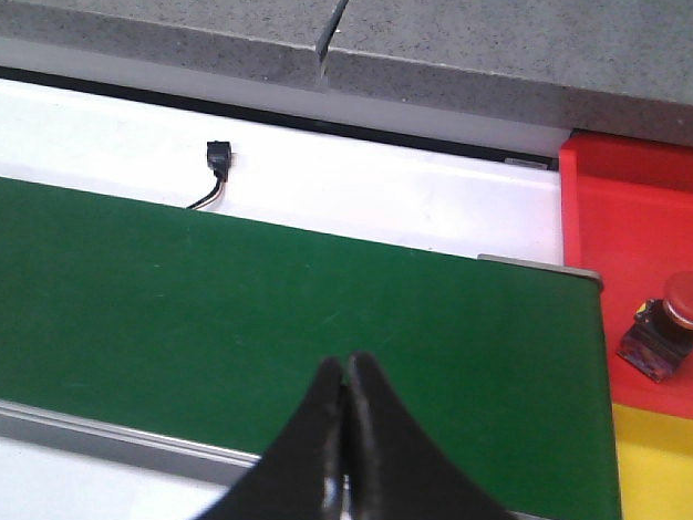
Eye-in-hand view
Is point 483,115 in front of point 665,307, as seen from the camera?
Nope
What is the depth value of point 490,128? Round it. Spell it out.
Forty-nine centimetres
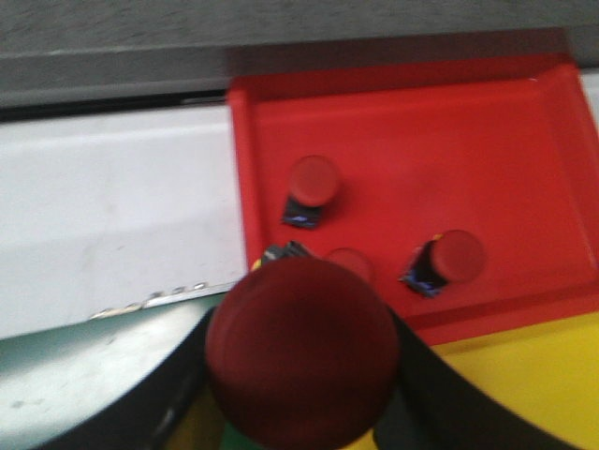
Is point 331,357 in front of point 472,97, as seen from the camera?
Yep
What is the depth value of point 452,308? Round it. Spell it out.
Thirty-nine centimetres
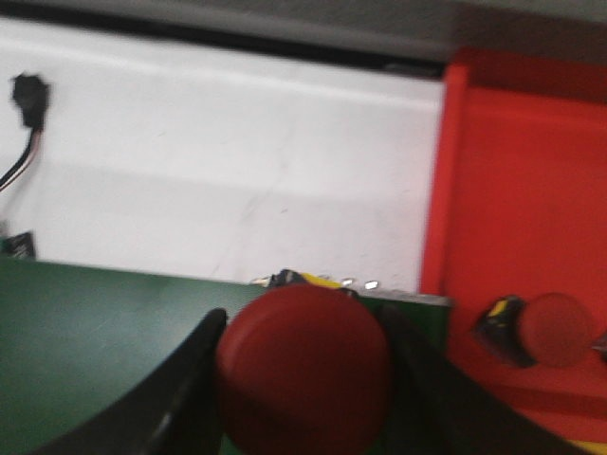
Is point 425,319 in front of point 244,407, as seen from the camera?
Nope
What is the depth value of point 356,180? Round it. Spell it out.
Thirty-four centimetres
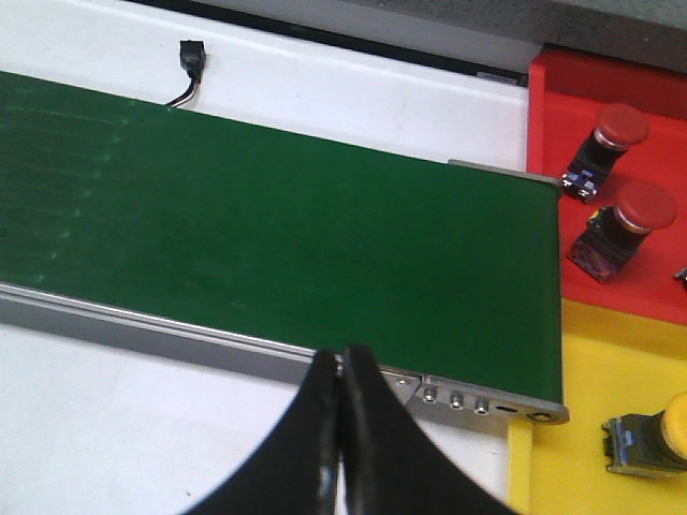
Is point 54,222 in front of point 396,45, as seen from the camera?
Yep
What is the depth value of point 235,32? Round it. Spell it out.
Fifty-one centimetres
